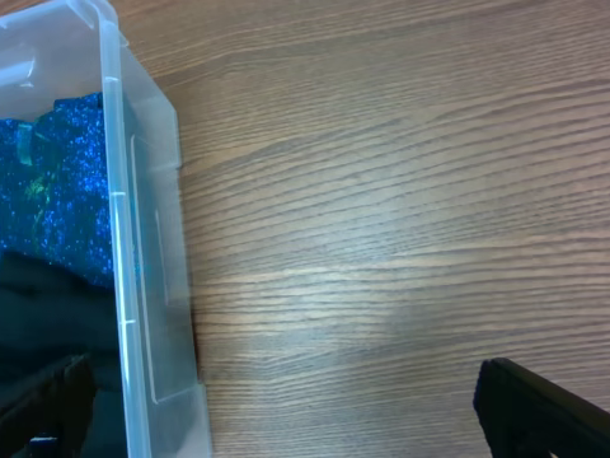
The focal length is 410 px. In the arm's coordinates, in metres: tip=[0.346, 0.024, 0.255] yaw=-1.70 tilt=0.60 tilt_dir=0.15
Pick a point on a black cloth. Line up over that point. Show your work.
Black cloth: pixel (36, 317)
Where the gripper would land: (342, 312)
Offset right in the picture ~ -0.250 m
Offset up in the picture ~ -0.006 m
Picture right, in the arm's axes = (cos(yaw), sin(yaw)) = (cos(-1.70), sin(-1.70)) = (-0.129, -0.992)
Picture up, in the arm's axes = (-sin(yaw), cos(yaw)) = (0.992, -0.129)
Move = offset right * picture right + offset up * picture up = -0.250 * (-0.129, -0.992) + (-0.006) * (0.992, -0.129) = (0.026, 0.249) m
Goal = tip + move = (0.346, 0.024) + (0.026, 0.249) = (0.372, 0.273) m
Length of the move = sqrt(0.026**2 + 0.249**2) = 0.250 m
Lined up already (within 0.02 m)? 0.250 >= 0.02, so no
